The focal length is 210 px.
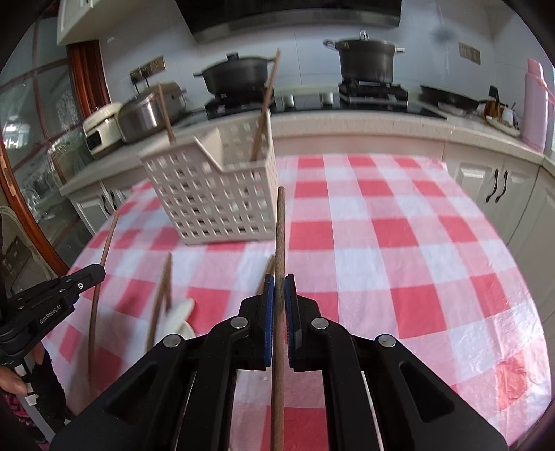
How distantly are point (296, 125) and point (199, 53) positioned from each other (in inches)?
32.77

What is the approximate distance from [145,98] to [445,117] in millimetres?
1017

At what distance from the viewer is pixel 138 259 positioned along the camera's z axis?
0.938ft

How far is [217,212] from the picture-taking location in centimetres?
24.7

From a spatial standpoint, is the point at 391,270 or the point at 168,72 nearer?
the point at 391,270

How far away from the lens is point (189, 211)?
0.815 ft

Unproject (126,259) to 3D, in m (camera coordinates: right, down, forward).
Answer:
(-0.255, 0.051, 0.289)

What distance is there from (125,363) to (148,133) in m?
0.824

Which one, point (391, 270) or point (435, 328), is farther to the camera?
point (391, 270)

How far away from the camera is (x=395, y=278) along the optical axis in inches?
7.95

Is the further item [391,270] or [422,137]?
[422,137]

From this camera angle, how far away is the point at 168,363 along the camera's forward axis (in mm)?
51

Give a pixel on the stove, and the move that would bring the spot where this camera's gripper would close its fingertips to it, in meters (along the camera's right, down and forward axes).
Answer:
[373, 91], offset (0.292, -0.465, 0.390)

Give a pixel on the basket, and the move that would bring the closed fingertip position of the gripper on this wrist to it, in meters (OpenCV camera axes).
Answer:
(215, 198), offset (-0.073, -0.072, 0.106)

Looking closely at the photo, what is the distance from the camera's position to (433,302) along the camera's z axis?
168 millimetres

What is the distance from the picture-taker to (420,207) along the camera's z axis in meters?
0.283

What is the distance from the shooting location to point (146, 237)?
32.7 centimetres

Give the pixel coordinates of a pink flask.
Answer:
[535, 104]

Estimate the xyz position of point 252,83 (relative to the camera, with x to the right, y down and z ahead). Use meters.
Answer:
(-0.086, -0.478, 0.580)

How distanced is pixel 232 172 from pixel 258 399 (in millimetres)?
214
